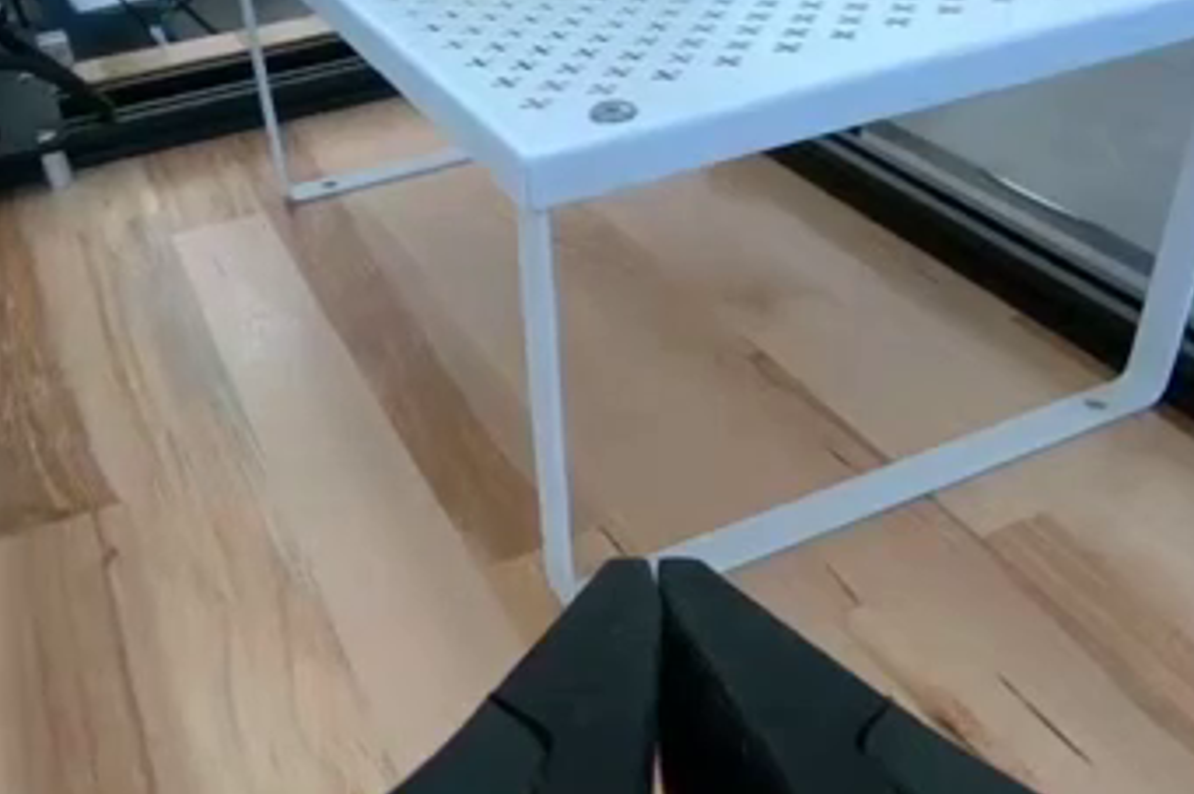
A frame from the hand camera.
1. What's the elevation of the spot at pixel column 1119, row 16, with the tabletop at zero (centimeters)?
13.6 cm.
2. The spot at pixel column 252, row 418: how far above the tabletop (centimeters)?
0.0 cm.
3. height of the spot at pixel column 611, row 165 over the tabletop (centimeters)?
13.2 cm.
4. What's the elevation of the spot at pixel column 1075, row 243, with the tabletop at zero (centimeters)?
2.1 cm.
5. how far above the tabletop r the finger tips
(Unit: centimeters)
15.0 cm.
